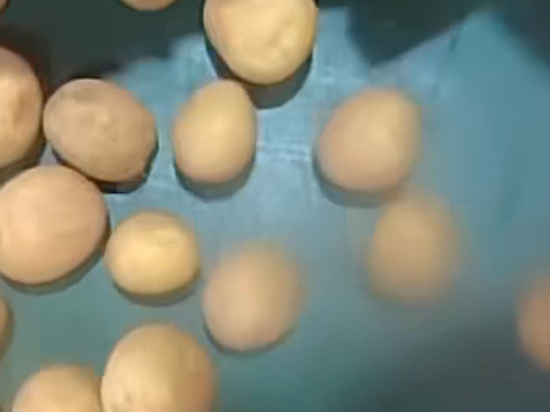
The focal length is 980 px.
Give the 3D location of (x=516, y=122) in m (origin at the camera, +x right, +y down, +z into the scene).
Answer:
(0.130, -0.045, 0.527)

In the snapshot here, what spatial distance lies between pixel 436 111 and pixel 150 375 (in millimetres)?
211

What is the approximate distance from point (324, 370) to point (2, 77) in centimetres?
21.9

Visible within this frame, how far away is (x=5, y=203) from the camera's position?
1.507 feet

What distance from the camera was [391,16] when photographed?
1.688 ft

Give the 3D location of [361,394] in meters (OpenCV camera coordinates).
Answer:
(0.045, 0.097, 0.507)

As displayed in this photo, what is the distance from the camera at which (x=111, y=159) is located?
0.473 meters

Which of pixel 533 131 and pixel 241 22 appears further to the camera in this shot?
pixel 533 131

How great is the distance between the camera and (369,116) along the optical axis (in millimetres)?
472

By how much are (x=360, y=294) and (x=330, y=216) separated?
0.045m

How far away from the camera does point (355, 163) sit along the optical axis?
0.472 m

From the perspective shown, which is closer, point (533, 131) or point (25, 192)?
point (25, 192)

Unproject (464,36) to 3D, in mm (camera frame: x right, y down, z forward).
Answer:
(101, -90, 520)

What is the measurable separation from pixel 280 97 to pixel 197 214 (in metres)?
0.076

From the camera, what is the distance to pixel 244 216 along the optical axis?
20.63 inches

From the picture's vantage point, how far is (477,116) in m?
0.527

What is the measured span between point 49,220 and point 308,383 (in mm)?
159

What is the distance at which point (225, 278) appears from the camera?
0.461 meters

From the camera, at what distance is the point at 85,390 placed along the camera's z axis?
450 mm

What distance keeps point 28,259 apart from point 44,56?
0.115 metres
